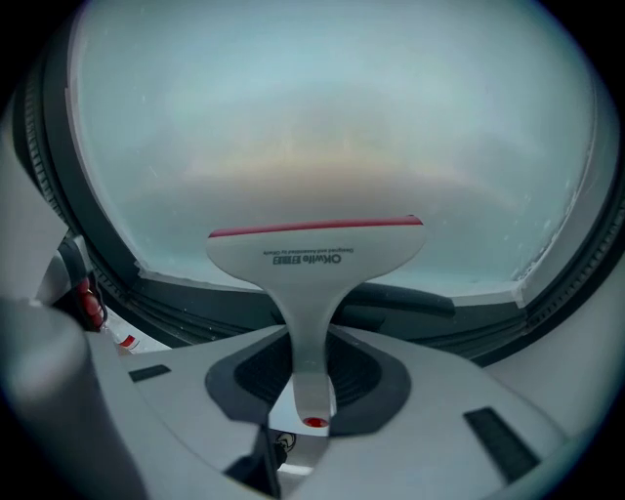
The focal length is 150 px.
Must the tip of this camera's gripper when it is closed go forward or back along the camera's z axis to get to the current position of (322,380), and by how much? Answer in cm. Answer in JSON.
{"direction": "back", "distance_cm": 2.2}

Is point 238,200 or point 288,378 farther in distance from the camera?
point 238,200

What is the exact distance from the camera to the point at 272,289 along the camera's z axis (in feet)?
0.30

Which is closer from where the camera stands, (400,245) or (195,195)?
(400,245)

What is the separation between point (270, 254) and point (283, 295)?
2.7 centimetres

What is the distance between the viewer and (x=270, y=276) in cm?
9.2

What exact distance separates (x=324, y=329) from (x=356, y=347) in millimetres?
25

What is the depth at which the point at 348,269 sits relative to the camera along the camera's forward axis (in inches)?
3.49

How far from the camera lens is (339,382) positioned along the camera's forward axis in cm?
7.6

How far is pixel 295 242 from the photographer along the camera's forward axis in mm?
92

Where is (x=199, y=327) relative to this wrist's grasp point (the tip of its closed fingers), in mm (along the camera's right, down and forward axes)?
(-141, 46, 46)

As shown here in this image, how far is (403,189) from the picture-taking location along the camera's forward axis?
0.308 ft

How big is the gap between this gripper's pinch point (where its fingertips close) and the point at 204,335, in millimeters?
152

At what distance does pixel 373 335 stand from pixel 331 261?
0.05m

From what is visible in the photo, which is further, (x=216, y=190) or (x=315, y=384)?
(x=216, y=190)

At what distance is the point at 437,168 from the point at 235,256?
157mm

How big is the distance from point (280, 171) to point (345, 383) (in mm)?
146

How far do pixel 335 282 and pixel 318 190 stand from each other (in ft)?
0.22

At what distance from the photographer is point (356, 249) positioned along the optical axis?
0.09m

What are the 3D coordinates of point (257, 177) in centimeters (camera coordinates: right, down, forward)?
(-4.2, -5.7, 10.1)

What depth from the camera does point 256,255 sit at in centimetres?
9.4

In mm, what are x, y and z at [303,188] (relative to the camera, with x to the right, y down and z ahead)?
(-7, -46, 103)

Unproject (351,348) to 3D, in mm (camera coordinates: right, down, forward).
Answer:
(21, 52, 71)

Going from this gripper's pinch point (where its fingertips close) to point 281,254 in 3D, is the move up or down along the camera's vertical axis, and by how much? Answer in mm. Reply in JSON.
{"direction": "up", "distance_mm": 51}

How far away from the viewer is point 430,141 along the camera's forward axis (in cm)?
7.0
